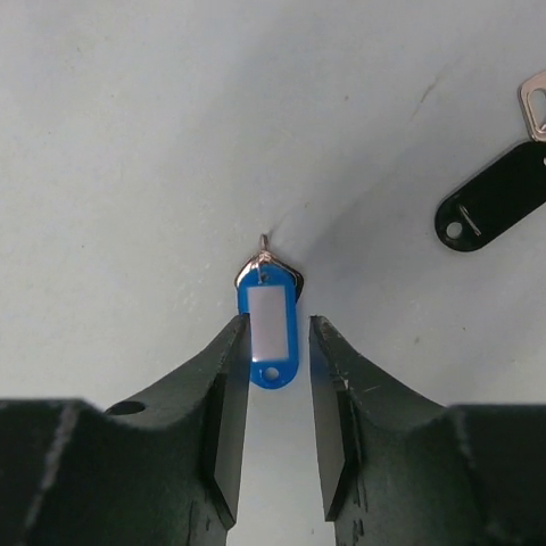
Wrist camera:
Question: Project the fingertip-to-black tag located at [519, 182] vector onto the approach axis: how long is it?
Answer: About 4.0 cm.

Question: What is the depth gap between the gripper fingertips and the blue-tagged key located at [269, 284], along the approach direction only?
Answer: About 2.2 cm.

Question: gripper has to go left to reach the black tag located at [519, 182]? (yes/no)
Answer: No.

